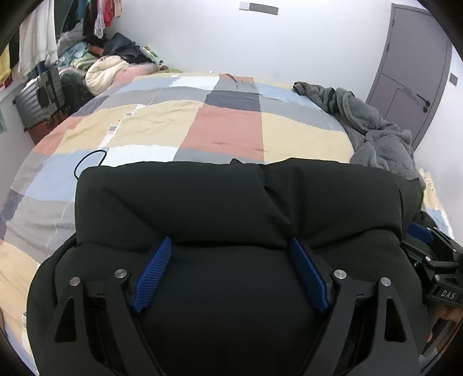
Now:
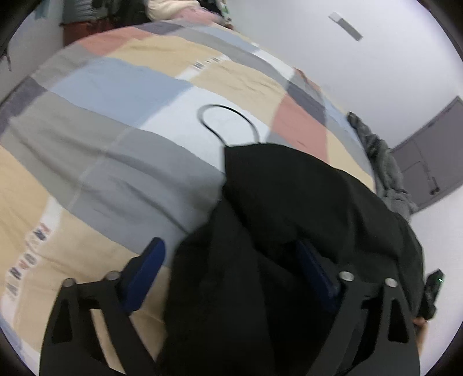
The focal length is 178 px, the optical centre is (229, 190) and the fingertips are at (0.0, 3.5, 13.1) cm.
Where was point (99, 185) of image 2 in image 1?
[55, 247]
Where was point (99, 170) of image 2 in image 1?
[54, 238]
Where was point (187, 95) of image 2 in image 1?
[105, 159]
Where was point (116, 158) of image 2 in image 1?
[61, 227]
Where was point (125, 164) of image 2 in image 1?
[66, 229]
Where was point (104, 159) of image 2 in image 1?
[57, 230]
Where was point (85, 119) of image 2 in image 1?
[45, 208]
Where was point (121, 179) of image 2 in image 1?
[65, 239]
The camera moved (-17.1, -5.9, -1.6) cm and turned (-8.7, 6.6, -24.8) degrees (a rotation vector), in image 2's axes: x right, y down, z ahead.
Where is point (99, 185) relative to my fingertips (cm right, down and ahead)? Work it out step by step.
Match in image 1: (55, 247)
Lens distortion: too large to triangulate
Estimated depth ≈ 16.2 cm
Right of the camera ≈ -14.7 cm
Down from the camera ≈ -0.6 cm
Offset = (right, down, depth) - fingertips = (-14.7, -0.6, 16.2) - (0.0, 3.5, 13.1) = (-14.7, -4.1, 3.1) cm
Between the fingers? no
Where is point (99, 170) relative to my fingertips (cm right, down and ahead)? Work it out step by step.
Match in image 1: (54, 238)
Lens distortion: too large to triangulate
Estimated depth ≈ 16.7 cm
Right of the camera ≈ -15.1 cm
Down from the camera ≈ -2.4 cm
Offset = (right, down, depth) - fingertips = (-15.1, -2.4, 16.7) - (0.0, 3.5, 13.1) = (-15.1, -5.9, 3.6) cm
Between the fingers? no
